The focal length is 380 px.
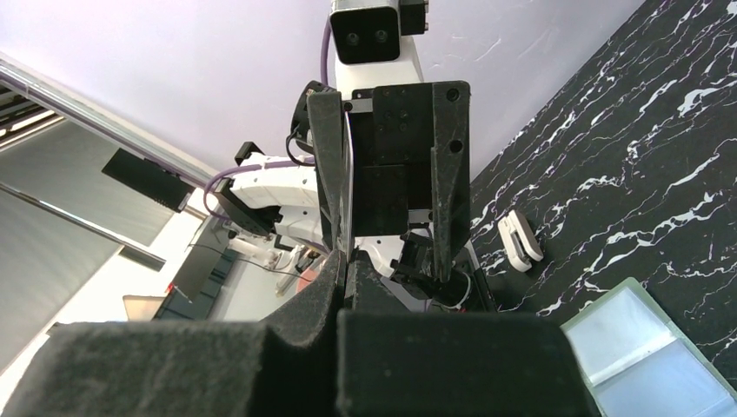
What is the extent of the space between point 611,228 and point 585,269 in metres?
0.060

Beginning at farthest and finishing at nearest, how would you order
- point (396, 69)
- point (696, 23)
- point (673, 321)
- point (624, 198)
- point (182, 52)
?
point (182, 52), point (696, 23), point (624, 198), point (673, 321), point (396, 69)

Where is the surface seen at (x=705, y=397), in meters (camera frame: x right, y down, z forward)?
(0.267, 0.147, 0.297)

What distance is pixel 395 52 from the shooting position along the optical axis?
24.6cm

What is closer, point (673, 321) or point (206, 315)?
point (673, 321)

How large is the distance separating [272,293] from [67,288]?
1316 mm

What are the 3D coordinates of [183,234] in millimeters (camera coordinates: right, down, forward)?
(-1560, 183, 3156)

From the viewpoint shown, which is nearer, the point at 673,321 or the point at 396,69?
the point at 396,69

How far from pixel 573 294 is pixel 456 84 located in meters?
0.352

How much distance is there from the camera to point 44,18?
0.687 metres

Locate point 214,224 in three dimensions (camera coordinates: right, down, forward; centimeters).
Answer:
(-42.5, 3.4, 103.1)

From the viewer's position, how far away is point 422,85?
0.772ft

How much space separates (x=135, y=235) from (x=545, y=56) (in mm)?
3108

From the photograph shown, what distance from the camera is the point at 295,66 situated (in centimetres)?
72.7

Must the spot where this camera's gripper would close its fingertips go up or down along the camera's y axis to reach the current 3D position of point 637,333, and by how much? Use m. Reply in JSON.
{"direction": "down", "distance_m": 0.099}

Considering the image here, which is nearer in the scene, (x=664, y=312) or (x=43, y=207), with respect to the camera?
(x=664, y=312)

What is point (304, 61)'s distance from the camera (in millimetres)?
721

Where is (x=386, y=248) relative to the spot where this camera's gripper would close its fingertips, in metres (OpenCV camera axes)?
(0.033, 0.036, 0.416)

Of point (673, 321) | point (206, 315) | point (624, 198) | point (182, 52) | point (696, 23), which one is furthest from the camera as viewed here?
point (206, 315)

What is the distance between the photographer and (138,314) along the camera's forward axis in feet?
7.353

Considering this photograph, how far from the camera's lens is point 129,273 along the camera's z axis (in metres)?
2.716

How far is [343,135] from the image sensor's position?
9.03 inches

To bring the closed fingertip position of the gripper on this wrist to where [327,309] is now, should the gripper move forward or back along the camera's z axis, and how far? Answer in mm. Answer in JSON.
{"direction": "back", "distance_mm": 66}

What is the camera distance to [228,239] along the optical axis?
112.6 centimetres

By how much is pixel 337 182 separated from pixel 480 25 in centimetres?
60.9

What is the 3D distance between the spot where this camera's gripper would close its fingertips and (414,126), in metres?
0.127

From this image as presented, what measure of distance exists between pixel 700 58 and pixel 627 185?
0.188 metres
